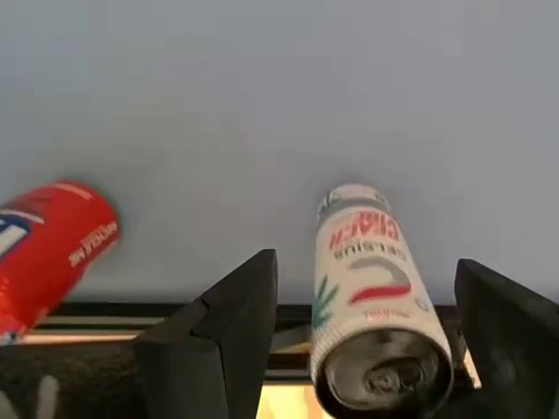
Question: Of the red can seen at (33, 243) or the slim white can seen at (382, 373), which one would someone be wrong to call the one on the right in this photo?
Answer: the red can

Question: When swapping the red can seen at (33, 243) and the slim white can seen at (382, 373), which object travels toward the left of the frame: the red can seen at (33, 243) or the slim white can seen at (382, 373)?
Answer: the slim white can

